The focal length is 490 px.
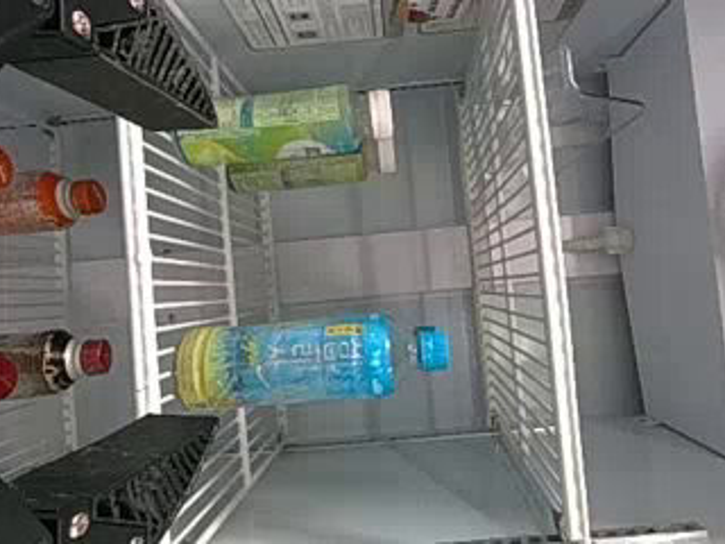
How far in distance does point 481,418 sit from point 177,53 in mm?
622

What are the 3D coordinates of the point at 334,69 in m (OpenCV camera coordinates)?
(-0.033, -0.243, 0.590)

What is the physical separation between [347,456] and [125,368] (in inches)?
12.95

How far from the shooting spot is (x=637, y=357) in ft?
2.024

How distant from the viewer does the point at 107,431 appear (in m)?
0.690

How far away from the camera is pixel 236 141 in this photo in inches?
16.14

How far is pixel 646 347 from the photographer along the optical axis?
587mm

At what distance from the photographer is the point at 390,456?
0.583 metres

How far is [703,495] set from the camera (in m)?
0.390

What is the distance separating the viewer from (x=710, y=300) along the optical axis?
454mm

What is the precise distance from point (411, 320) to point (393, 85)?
0.317m

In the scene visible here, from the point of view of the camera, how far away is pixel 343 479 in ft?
1.738

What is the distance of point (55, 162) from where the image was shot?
694mm

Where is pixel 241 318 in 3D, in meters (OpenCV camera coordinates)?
(-0.151, 0.059, 0.633)

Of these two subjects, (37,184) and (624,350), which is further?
(624,350)

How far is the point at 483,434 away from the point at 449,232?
26.6cm

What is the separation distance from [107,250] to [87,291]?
0.061 m

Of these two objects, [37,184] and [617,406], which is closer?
[37,184]

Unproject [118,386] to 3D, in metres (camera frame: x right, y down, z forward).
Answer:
(-0.329, 0.156, 0.691)

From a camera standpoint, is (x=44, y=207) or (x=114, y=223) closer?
(x=44, y=207)

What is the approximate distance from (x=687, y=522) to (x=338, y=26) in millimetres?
534
